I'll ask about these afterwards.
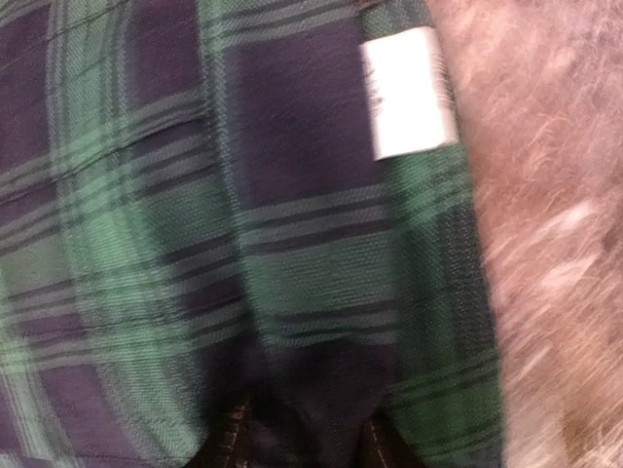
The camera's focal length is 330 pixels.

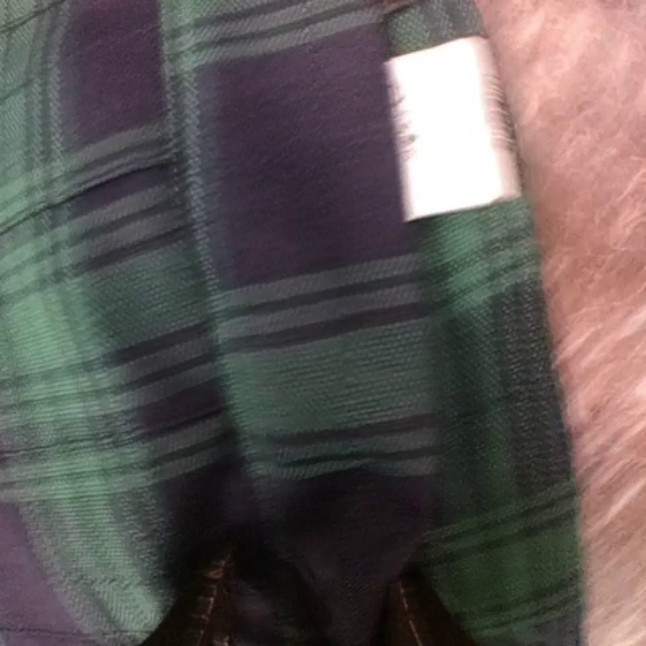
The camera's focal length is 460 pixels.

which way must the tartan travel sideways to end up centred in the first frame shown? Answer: right
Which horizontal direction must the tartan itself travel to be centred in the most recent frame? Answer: right
